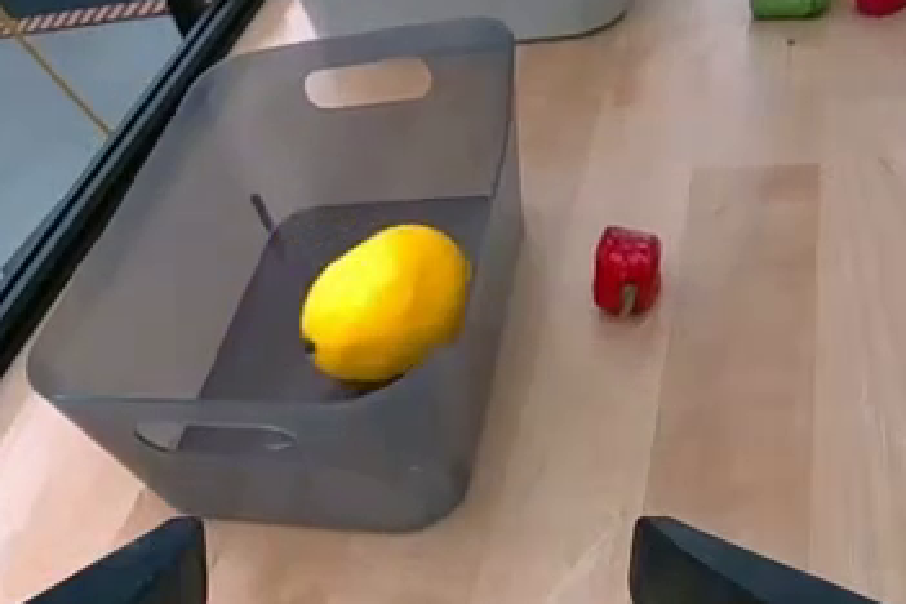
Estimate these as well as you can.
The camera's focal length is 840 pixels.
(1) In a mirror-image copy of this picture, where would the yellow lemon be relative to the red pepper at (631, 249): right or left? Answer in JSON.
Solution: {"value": "right"}
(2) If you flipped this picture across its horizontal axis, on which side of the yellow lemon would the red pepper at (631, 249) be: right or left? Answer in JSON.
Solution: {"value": "right"}
